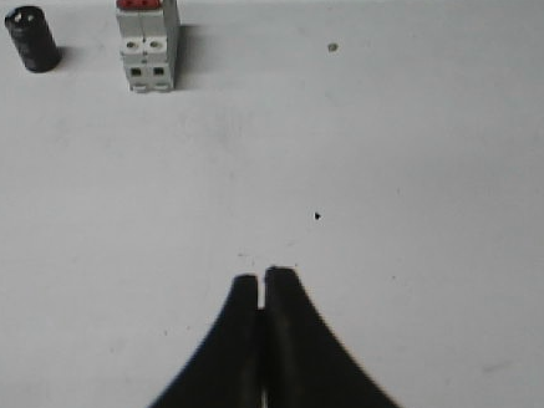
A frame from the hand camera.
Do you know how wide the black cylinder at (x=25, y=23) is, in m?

0.029 m

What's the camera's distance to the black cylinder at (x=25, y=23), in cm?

Looks like 47.5 cm.

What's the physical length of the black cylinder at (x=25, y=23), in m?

Roughly 0.052 m.

